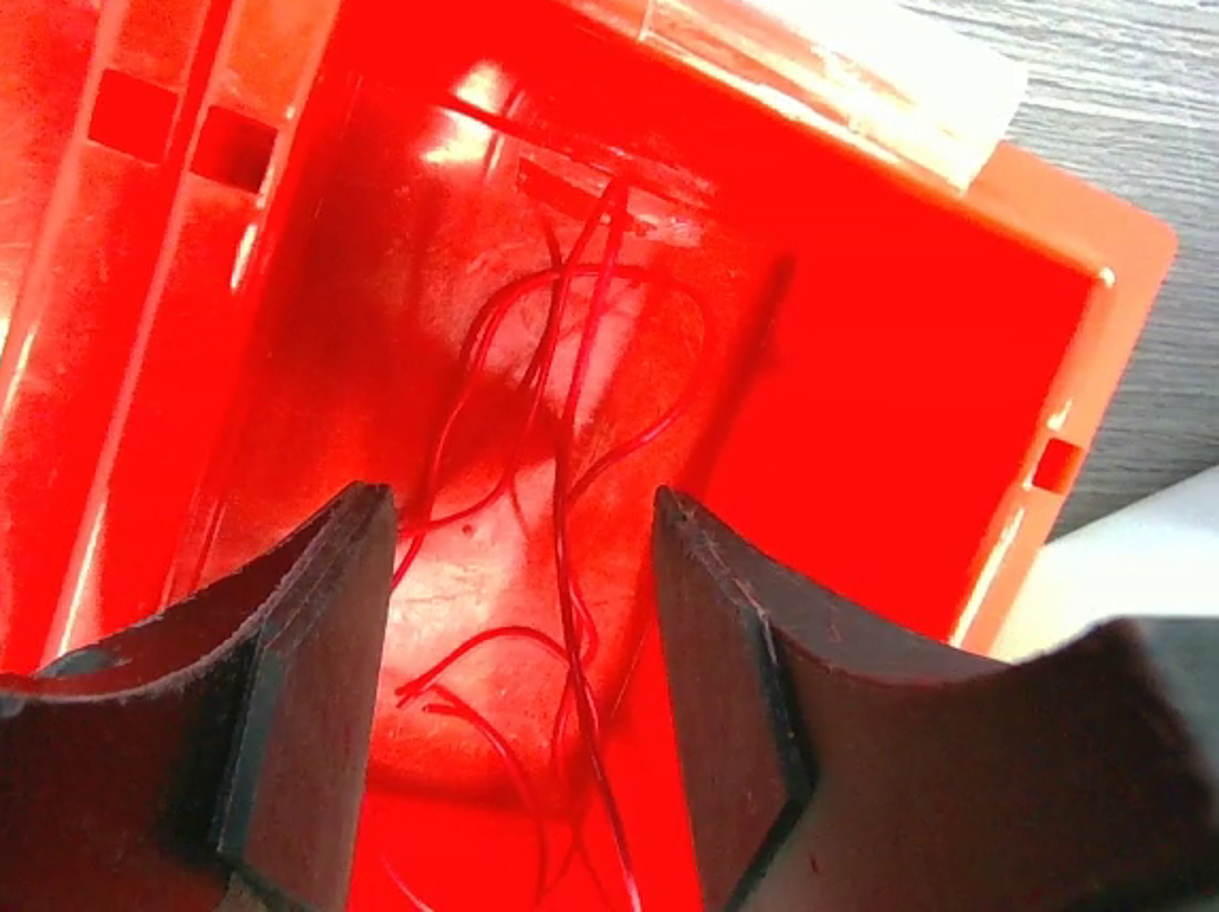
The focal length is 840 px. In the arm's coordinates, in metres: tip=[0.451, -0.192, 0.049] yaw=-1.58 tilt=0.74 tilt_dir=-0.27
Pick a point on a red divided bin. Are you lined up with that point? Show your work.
Red divided bin: pixel (271, 198)
Going straight down, the gripper lands at: (492, 472)
Offset right in the image ≈ -0.037 m
Offset up in the image ≈ 0.050 m
Image right, in the arm's axes = (cos(yaw), sin(yaw)) = (cos(-1.58), sin(-1.58)) = (-0.009, -1.000)
Image up, in the arm's axes = (-sin(yaw), cos(yaw)) = (1.000, -0.009)
Move = offset right · image right + offset up · image up = -0.037 · (-0.009, -1.000) + 0.050 · (1.000, -0.009) = (0.050, 0.037) m
Target = tip + move = (0.451, -0.192) + (0.050, 0.037) = (0.501, -0.155) m
Length of the move = √(0.050² + 0.037²) = 0.062 m
Lined up (within 0.02 m)? 0.062 ≥ 0.02, so no
